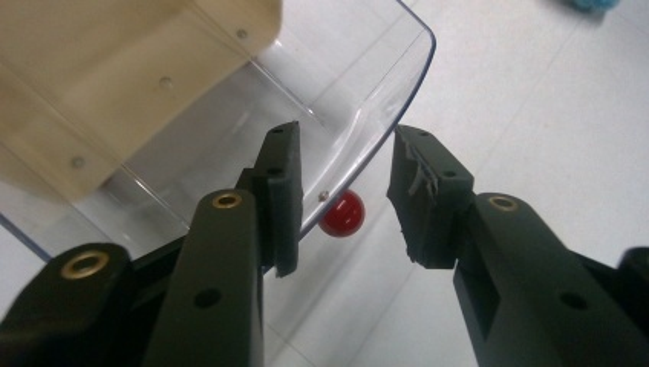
(1) Find the distance between point (363, 256) and the camera.
Solution: Depth: 0.155 m.
(2) From this vantage point, how far off is point (496, 167)?
Solution: About 0.180 m.
(3) distance from point (288, 68) to point (600, 22)?
Solution: Best guess: 0.221 m.
(4) What's nearer the camera in this picture, point (144, 31) or point (600, 22)?
Solution: Closer: point (144, 31)
(5) Depth order question: does point (150, 101) come after point (288, 68) going away from the camera?
Solution: No
